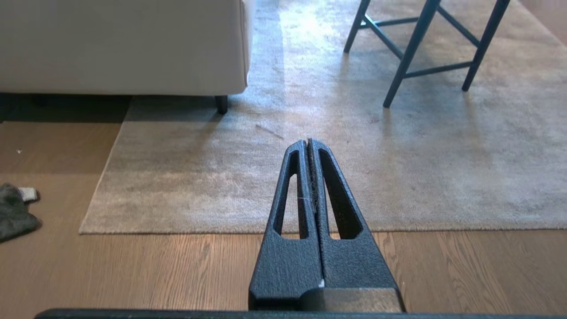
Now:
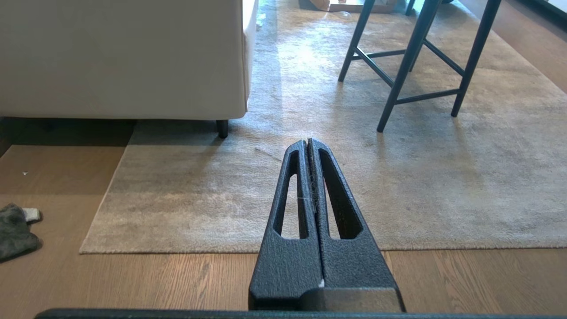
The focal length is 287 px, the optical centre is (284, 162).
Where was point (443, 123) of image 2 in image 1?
[453, 98]
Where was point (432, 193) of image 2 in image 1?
[438, 173]
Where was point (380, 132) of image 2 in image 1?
[386, 107]
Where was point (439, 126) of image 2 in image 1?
[448, 101]
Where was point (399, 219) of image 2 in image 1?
[404, 199]
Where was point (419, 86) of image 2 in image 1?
[429, 57]
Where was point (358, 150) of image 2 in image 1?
[363, 127]
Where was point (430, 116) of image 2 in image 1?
[440, 90]
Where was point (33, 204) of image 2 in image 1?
[29, 183]
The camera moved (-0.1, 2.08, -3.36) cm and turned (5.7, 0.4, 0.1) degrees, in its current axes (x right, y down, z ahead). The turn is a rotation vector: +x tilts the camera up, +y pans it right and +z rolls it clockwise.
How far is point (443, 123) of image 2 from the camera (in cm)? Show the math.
In image 1: (453, 98)
Lens distortion: small
With the camera's turn undone = (453, 98) rotated by (-5.7, -0.4, -0.1) degrees = (447, 127)
Disparity in x = 447 - 443 = 4 px, too small to triangulate
Estimated depth ≈ 119.6 cm
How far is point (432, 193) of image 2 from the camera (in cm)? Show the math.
In image 1: (438, 173)
Lens distortion: small
With the camera's turn undone = (438, 173) rotated by (-5.7, -0.4, -0.1) degrees = (437, 201)
Disparity in y = 201 - 193 = 8 px, too small to triangulate
Estimated depth ≈ 95.6 cm
